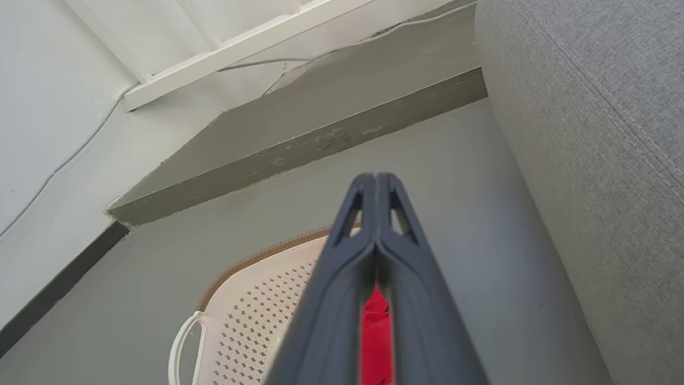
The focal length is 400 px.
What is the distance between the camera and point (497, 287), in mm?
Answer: Around 518 mm.
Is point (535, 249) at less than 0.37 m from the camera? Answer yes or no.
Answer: No
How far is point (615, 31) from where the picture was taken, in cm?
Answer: Around 25 cm.
